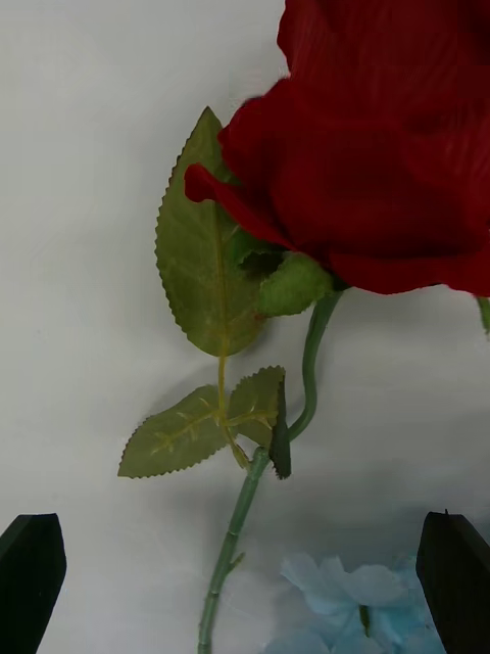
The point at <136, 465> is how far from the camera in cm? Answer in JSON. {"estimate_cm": 16.2}
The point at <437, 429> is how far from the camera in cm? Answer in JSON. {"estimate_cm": 16.1}
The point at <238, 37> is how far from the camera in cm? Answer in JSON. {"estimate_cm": 12.7}
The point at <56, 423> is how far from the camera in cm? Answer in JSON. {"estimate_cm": 16.0}
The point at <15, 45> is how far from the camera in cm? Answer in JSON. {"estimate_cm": 12.7}
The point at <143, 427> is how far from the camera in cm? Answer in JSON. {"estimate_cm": 15.7}
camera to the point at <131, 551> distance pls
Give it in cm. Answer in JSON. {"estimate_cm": 17.5}
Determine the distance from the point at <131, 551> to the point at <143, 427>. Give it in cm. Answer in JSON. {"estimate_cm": 6.3}
